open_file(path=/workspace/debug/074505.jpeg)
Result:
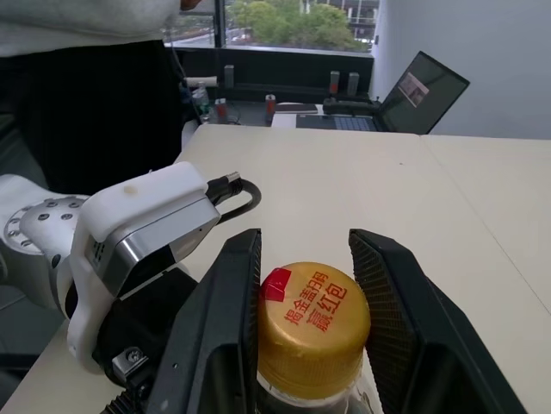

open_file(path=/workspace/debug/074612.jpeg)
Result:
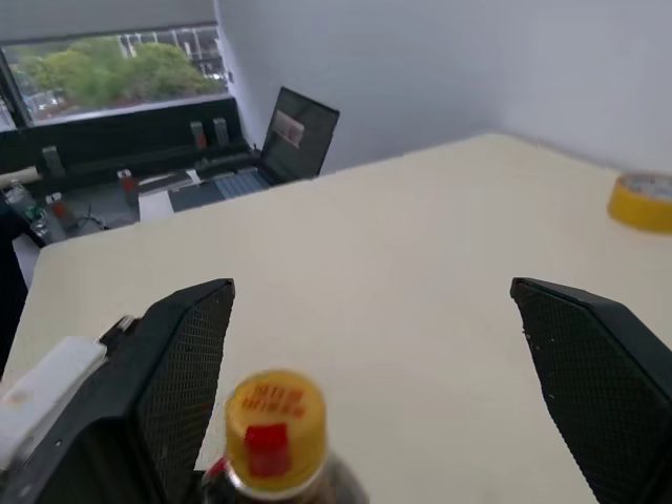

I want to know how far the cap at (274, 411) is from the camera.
about 0.120 m

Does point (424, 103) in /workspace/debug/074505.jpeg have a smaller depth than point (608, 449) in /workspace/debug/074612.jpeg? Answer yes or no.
no

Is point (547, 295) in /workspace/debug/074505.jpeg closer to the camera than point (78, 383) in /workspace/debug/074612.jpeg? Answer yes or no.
no

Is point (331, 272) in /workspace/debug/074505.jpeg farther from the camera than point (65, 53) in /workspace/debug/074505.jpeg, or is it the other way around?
point (65, 53) in /workspace/debug/074505.jpeg

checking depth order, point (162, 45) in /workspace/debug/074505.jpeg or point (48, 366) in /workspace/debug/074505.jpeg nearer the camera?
point (48, 366) in /workspace/debug/074505.jpeg

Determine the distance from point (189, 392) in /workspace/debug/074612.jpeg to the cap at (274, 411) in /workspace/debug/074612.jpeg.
about 0.053 m

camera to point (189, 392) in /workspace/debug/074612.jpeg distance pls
about 0.073 m

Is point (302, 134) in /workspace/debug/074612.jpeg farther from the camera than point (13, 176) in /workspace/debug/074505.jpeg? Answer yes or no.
yes

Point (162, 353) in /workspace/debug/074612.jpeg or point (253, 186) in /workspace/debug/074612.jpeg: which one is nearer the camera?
point (162, 353) in /workspace/debug/074612.jpeg

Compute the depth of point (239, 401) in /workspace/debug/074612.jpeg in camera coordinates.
about 0.123 m

